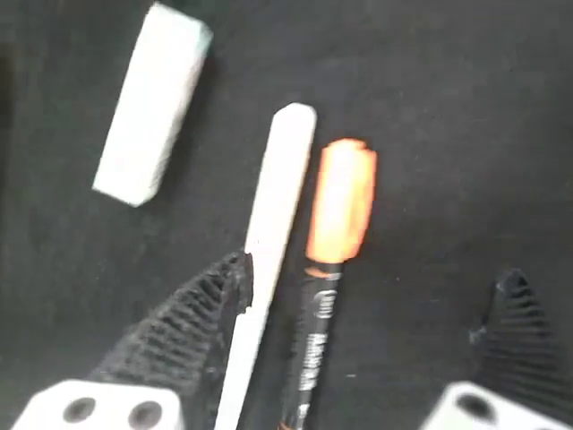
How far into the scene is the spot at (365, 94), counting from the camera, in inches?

5.5 in

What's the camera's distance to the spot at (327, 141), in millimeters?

144 mm

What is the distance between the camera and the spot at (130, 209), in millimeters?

154 mm

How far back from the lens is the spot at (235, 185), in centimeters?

15.0 cm

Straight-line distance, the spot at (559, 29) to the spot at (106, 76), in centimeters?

15.3 cm

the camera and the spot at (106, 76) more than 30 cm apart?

no

